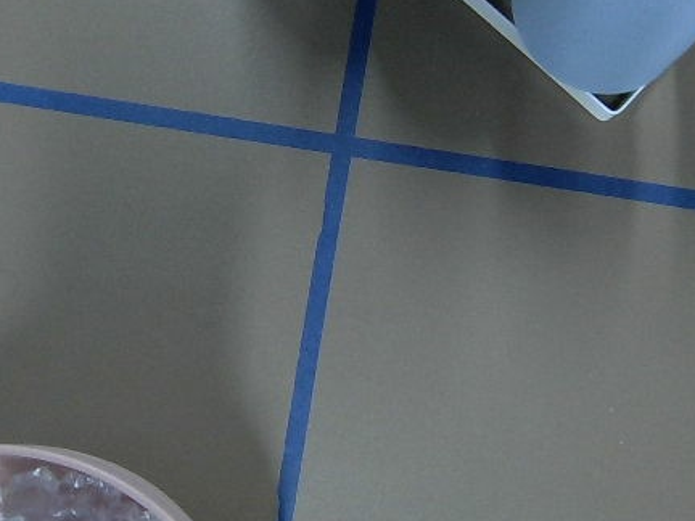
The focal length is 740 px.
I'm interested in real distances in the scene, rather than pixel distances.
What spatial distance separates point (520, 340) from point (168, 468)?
19.1cm

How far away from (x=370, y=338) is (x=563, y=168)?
0.429ft

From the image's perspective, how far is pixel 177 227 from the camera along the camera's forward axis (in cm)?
37.8

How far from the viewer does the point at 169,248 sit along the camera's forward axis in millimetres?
378

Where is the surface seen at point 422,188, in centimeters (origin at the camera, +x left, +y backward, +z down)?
(-3.8, -38.2, -3.6)

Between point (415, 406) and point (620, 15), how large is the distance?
201mm

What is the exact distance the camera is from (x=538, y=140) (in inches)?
15.14

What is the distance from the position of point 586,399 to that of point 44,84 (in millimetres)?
320

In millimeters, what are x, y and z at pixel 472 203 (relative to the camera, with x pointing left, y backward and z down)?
(-63, -383, -29)

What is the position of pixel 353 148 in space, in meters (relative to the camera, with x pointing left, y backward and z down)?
(-0.003, -0.382, -0.057)

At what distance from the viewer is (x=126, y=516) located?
341 millimetres

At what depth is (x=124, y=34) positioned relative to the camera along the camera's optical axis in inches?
15.04

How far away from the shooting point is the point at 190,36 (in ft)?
1.256

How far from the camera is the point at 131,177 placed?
14.91 inches

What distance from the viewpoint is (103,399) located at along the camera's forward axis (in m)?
0.373

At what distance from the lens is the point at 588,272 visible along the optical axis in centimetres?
38.2

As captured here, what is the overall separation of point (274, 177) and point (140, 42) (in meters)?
0.097

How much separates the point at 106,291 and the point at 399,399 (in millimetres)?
159
